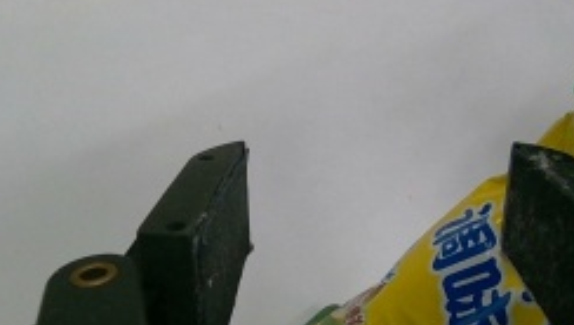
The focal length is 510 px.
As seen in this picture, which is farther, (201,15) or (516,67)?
(516,67)

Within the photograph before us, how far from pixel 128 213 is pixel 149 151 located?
0.03m

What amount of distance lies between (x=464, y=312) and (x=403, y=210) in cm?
16.3

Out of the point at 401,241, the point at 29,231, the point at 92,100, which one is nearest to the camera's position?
the point at 29,231

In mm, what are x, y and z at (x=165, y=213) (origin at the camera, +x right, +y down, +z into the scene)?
(-19, 8, 81)

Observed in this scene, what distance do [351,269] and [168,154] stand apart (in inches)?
4.36

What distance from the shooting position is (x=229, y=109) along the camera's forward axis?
0.944 ft

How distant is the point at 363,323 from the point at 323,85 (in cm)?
19.2

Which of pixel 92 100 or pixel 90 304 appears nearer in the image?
pixel 90 304

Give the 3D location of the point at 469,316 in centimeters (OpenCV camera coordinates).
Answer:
(4.9, 4.1, 13.1)

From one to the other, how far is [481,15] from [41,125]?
34.3 centimetres

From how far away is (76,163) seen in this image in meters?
0.24

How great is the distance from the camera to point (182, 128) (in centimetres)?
27.2

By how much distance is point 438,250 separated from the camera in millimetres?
148

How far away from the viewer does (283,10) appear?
0.34 meters

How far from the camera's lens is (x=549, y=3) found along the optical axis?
0.47 metres

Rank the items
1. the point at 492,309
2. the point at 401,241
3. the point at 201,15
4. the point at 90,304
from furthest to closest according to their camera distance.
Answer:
the point at 201,15
the point at 401,241
the point at 492,309
the point at 90,304

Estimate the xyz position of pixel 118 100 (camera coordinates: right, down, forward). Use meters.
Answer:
(-0.085, -0.032, 0.268)

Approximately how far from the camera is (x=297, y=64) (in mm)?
322

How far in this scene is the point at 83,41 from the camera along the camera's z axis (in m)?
0.28

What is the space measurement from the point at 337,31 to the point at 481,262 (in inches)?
9.60

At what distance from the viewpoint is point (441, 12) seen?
1.314ft
